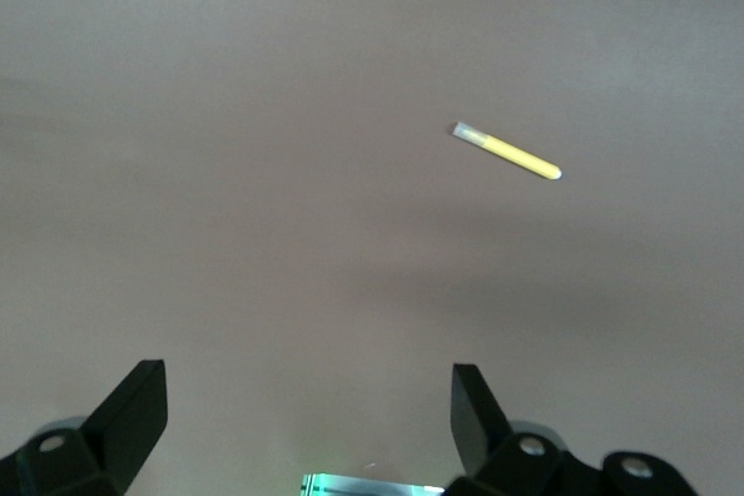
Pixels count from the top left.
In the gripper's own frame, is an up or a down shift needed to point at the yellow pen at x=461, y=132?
Up.
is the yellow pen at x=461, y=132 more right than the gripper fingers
Yep.
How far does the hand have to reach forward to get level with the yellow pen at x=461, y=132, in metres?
About 0.391 m.
